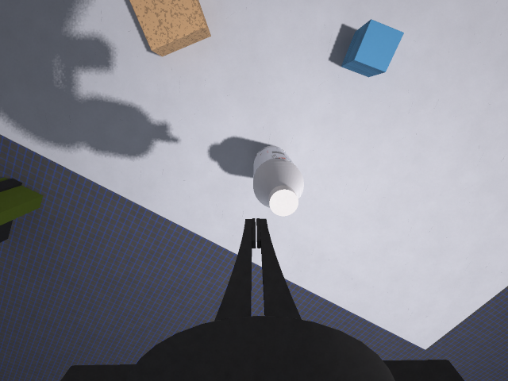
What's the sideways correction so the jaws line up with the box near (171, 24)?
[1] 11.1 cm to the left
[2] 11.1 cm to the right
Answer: 1
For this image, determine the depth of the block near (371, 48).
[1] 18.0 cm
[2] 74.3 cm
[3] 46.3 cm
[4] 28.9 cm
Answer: 4
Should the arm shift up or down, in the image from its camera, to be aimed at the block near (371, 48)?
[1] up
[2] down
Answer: 1
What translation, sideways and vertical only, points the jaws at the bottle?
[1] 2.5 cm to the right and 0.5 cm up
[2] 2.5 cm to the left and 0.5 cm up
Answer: 1
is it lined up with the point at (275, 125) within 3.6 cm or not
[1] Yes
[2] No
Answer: 2
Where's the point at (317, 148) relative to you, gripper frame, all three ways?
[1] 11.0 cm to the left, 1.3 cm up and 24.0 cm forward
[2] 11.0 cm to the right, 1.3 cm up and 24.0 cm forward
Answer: 2
